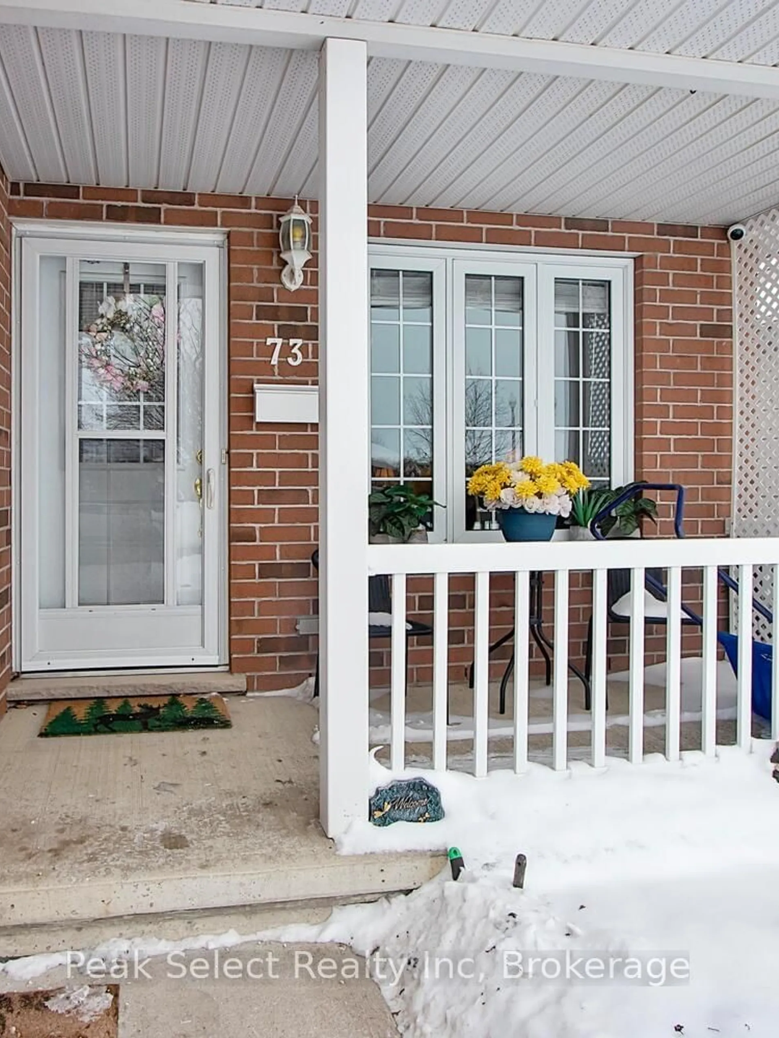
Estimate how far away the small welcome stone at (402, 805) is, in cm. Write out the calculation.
Endpoints: (368, 804), (441, 798)
Real size ≈ 21.9 cm
Apparent size = √((441 − 368)² + (804 − 798)²) = 73 px
Focal length ≈ 870 px
Depth = focal length × real size / apparent size = 870 × 21.9 / 73 = 261.0 cm
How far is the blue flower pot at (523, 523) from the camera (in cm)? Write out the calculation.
Endpoints: (496, 520), (558, 520)
Real size ≈ 23.4 cm
Apparent size = 558 − 496 = 62 px
Depth = focal length × real size / apparent size = 870 × 23.4 / 62 = 328.4 cm
